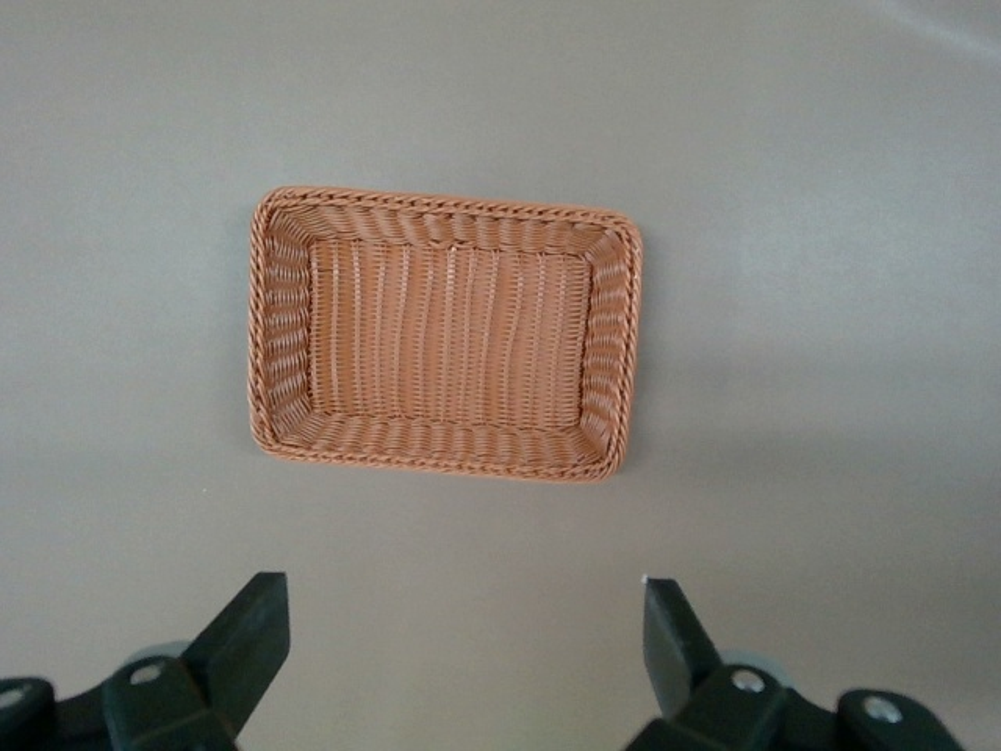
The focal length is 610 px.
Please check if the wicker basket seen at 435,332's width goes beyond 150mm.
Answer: Yes.
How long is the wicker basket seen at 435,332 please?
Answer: 341mm.
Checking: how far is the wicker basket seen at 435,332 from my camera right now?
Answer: 595mm.
